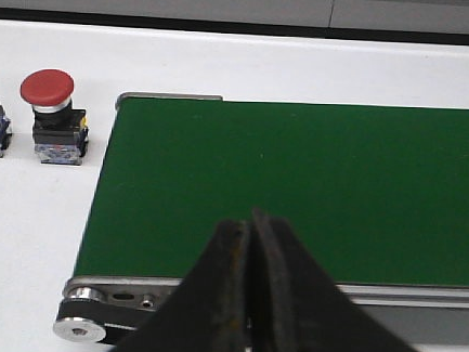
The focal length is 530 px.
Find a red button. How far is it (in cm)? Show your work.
Position in the image: (46, 88)
Endpoints: (21, 87), (73, 87)
Apparent size = 73 − 21 = 52 px
Physical size ≈ 3.7 cm
Depth = focal length × physical size / apparent size = 530 × 3.7 / 52 = 37.7 cm
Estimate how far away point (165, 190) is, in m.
0.344
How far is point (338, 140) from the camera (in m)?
0.381
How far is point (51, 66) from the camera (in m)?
0.530
